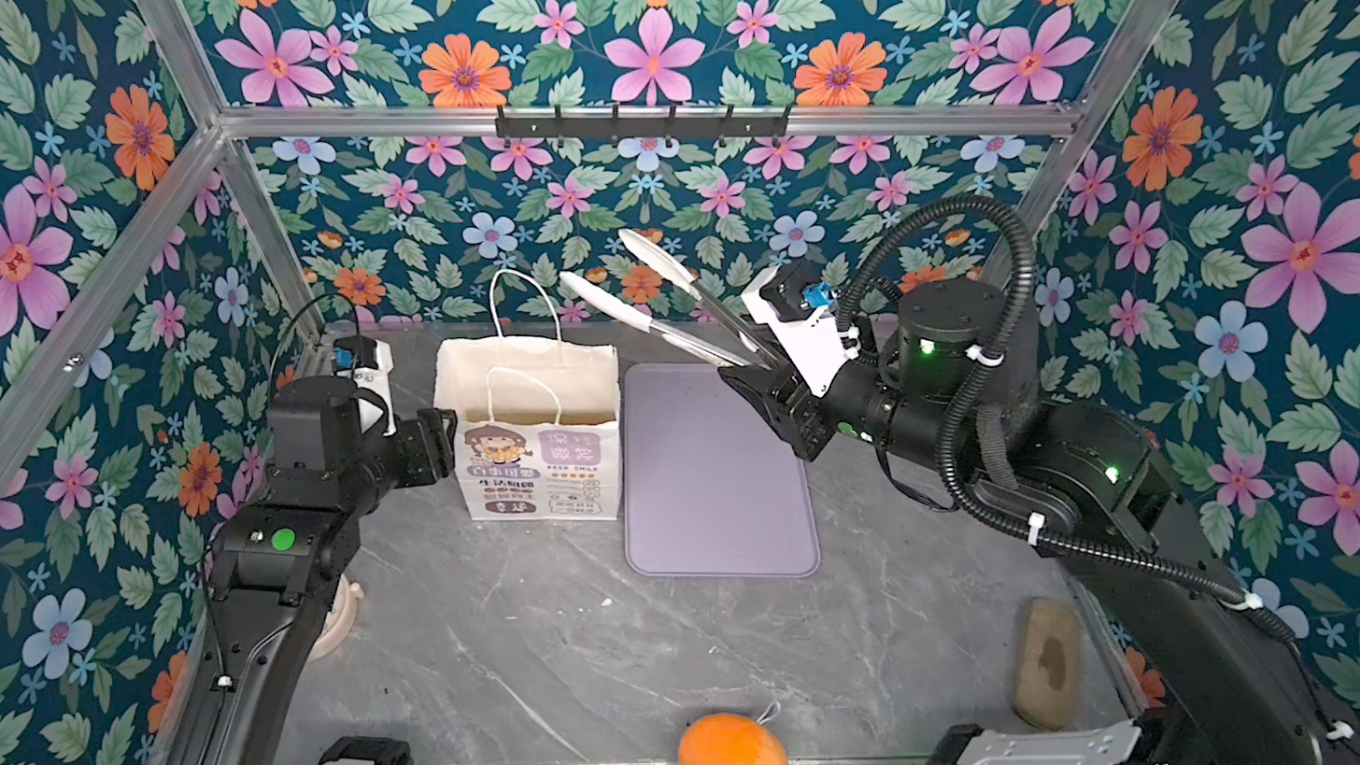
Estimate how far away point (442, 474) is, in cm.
64.6
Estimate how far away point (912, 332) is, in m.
0.397
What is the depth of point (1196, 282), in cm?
79.2
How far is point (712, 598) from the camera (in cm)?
92.2
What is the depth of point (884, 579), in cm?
93.6
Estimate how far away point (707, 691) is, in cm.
84.8
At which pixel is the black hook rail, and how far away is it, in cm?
(555, 125), 93.4 cm
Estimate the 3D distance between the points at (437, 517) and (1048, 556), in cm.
79.1
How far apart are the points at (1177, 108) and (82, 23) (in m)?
1.249
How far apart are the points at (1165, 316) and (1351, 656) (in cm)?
39.2
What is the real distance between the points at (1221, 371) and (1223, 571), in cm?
52.0
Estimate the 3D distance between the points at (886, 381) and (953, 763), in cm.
43.4
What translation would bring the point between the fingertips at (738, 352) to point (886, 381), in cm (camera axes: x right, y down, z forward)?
7.8, 2.6, -11.7
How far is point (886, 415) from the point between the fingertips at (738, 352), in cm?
15.4
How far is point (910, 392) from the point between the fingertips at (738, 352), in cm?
17.8
